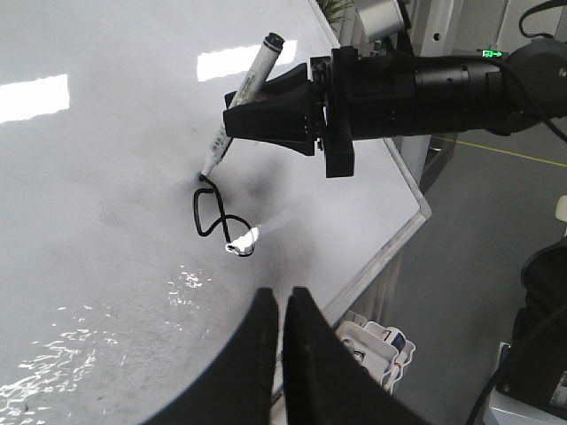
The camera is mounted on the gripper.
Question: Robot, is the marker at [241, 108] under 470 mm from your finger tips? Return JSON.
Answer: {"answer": true}

